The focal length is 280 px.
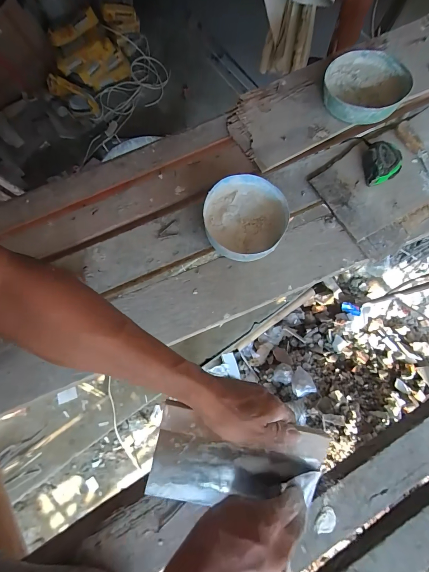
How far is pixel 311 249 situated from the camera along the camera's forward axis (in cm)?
56.9

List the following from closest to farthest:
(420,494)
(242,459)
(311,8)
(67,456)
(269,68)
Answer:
1. (242,459)
2. (420,494)
3. (311,8)
4. (269,68)
5. (67,456)

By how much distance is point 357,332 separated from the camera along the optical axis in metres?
2.372

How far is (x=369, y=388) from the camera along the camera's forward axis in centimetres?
208.8

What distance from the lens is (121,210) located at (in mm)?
596

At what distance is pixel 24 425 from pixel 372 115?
9.355 ft

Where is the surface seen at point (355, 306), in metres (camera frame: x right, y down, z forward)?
(1.197, 0.172, 2.408)

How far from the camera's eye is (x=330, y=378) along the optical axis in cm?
217.2

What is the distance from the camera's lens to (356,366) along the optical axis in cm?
222.4

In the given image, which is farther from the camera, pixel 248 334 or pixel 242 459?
pixel 248 334

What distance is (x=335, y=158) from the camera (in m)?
0.620

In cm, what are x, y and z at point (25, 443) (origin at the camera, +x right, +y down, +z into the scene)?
(-145.2, 121.0, 217.8)

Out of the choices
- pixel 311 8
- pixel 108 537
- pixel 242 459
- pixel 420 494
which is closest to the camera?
pixel 242 459

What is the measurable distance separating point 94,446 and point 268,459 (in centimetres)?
253.3

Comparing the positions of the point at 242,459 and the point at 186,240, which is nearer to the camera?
the point at 242,459

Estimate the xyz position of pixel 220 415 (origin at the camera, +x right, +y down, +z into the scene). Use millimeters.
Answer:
(6, 130, 284)

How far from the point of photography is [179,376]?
28.2 cm

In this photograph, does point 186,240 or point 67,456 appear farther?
point 67,456

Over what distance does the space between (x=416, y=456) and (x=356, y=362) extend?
1.946m

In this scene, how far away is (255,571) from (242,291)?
1.254ft

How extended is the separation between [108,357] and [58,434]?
246.4cm

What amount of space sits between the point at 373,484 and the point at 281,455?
26.6cm

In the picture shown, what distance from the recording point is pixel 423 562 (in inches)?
17.59
